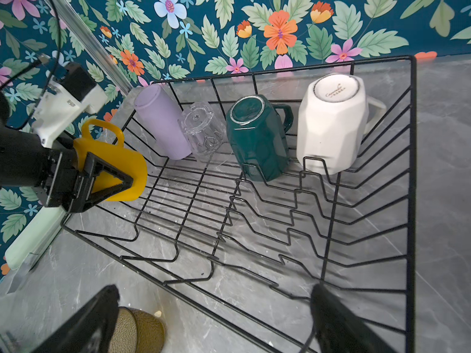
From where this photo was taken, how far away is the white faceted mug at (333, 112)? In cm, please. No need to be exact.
About 23 cm
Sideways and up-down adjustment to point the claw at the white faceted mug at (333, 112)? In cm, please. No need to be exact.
14 cm right / 4 cm up
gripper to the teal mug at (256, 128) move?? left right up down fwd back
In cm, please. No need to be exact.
6 cm right / 2 cm up / 19 cm forward
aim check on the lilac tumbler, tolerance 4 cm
Nope
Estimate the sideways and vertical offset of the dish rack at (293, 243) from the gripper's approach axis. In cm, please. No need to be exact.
12 cm right / 13 cm down
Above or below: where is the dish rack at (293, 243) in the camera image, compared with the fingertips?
Above
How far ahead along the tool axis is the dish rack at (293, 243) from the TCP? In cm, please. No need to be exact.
About 17 cm
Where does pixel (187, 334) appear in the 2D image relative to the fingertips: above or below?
Below
